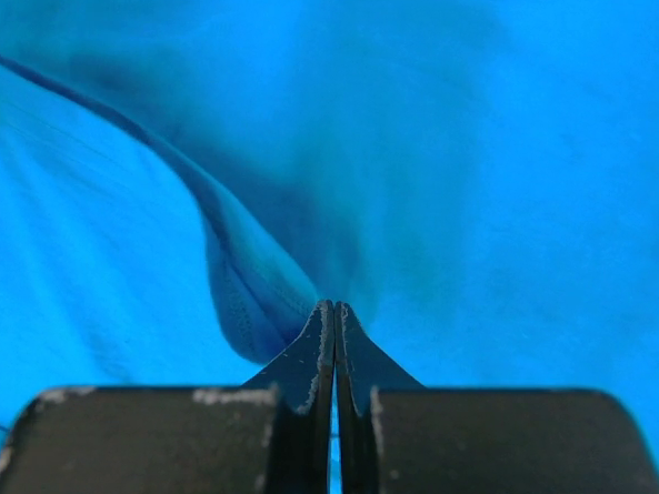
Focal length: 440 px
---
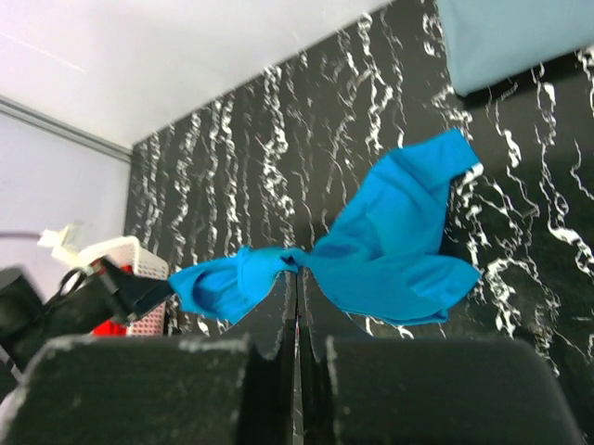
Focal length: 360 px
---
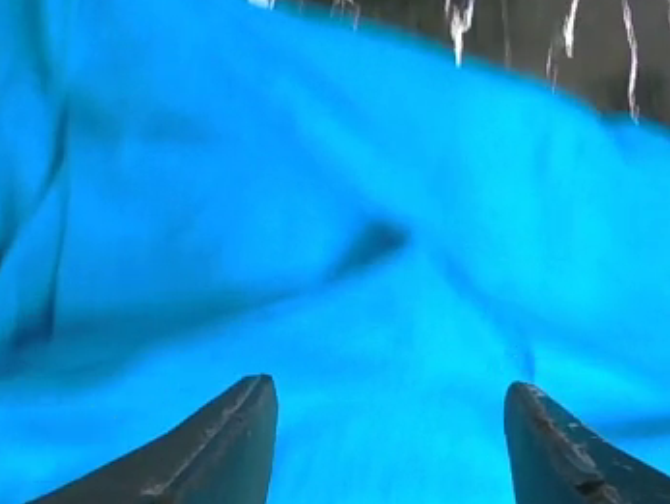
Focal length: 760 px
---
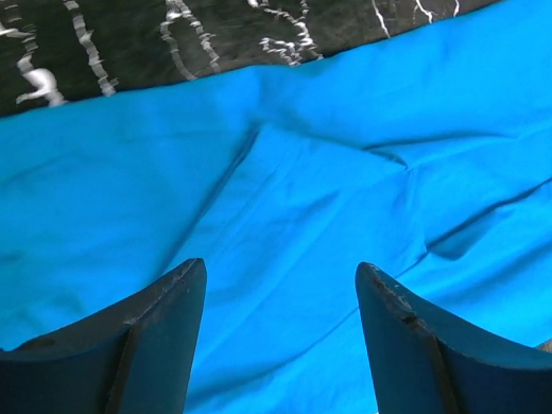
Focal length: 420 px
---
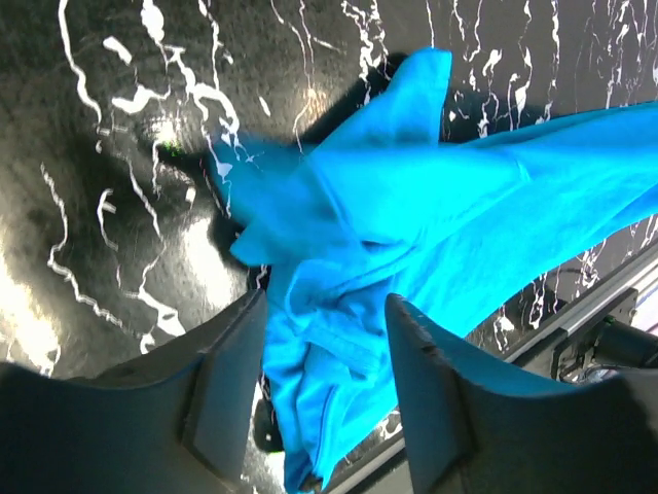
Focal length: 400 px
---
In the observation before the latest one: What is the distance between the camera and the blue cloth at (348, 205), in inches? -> 8.9 inches
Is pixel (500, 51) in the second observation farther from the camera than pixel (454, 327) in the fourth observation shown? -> yes
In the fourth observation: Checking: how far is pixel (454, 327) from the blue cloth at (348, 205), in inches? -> 5.6 inches
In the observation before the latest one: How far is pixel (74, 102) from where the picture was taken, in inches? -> 7.1 inches
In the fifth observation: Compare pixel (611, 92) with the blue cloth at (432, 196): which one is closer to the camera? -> the blue cloth at (432, 196)
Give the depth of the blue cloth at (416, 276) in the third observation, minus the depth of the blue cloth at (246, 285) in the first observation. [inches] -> 3.5 inches
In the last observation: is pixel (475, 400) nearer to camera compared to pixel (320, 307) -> yes
